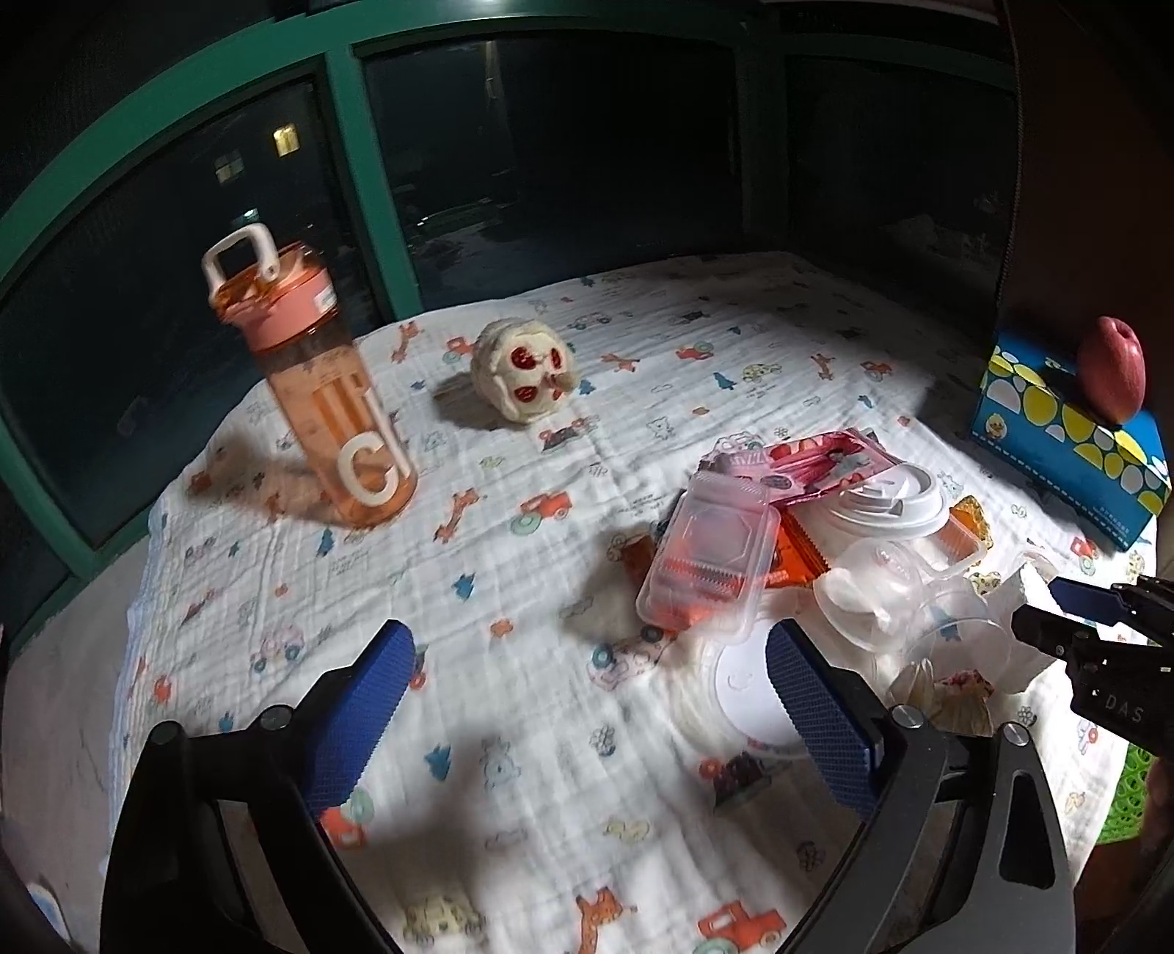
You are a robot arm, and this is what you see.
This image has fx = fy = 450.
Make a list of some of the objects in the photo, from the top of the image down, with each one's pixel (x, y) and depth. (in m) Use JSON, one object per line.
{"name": "orange water bottle", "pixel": [284, 305], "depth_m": 0.199}
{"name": "white round plush toy", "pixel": [524, 370], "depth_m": 0.342}
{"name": "pink snack wrapper", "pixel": [803, 470], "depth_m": 0.267}
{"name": "white plastic lid", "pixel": [904, 500], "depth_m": 0.213}
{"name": "orange snack wrapper", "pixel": [968, 511], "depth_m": 0.232}
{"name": "clear plastic container", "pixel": [946, 553], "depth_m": 0.219}
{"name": "orange snack wrapper", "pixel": [796, 561], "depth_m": 0.221}
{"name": "clear plastic container", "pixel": [706, 577], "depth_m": 0.202}
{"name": "white plastic lid", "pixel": [742, 690], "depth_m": 0.205}

